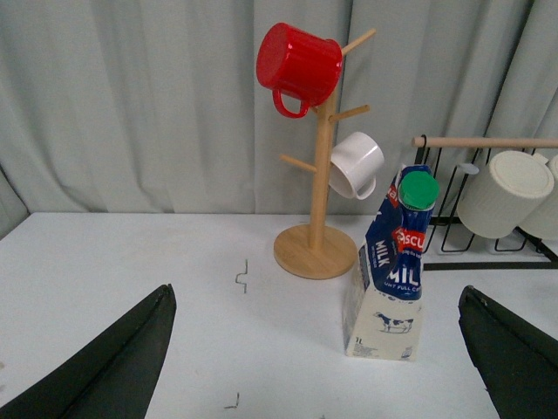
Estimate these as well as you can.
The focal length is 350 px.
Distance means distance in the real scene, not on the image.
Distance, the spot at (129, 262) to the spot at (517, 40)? Approx. 63.3 centimeters
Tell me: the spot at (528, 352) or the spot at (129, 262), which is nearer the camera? The spot at (528, 352)
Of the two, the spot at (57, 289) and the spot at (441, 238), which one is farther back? The spot at (441, 238)
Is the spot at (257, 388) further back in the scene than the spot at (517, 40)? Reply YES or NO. NO
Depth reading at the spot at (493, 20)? Approx. 44.8 centimeters
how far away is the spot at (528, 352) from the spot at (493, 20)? Approx. 51.9 centimeters
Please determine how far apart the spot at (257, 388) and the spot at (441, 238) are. Approx. 38.8 centimeters
